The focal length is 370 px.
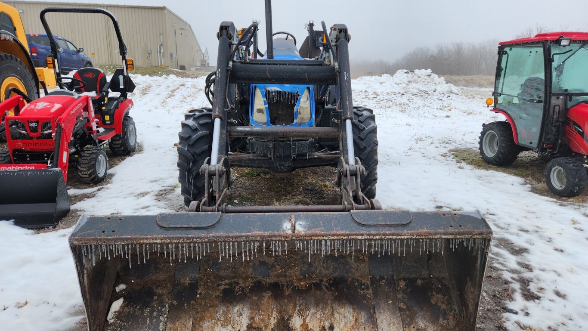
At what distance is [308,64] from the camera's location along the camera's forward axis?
3973mm

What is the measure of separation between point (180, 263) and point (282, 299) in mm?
685

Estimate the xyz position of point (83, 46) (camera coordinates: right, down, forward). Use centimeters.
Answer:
(-1189, -673, 2083)

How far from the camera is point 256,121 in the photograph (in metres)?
4.21

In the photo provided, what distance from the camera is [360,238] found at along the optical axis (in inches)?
76.2

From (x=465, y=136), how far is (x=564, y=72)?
4150 mm

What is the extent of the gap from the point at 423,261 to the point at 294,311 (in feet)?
2.85

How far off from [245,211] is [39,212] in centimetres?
252

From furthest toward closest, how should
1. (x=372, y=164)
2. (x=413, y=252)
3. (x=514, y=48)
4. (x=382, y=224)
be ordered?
(x=514, y=48) > (x=372, y=164) > (x=413, y=252) > (x=382, y=224)

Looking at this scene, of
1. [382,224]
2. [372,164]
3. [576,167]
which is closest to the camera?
[382,224]

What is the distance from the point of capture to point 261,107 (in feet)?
13.7

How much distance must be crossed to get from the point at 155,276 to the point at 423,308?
164cm

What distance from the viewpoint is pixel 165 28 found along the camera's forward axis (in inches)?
850

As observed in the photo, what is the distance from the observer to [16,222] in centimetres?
366

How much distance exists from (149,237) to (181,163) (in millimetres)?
1847

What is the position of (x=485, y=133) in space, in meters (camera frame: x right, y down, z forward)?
(3.44, -0.57, 6.61)

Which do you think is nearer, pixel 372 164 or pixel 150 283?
pixel 150 283

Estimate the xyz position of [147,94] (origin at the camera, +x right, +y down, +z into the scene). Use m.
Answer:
(-5.70, -2.76, 14.36)

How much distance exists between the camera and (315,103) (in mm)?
4512

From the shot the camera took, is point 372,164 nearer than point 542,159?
Yes

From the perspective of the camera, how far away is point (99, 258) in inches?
83.0

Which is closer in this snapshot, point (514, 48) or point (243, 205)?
point (243, 205)

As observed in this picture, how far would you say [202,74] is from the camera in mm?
21406
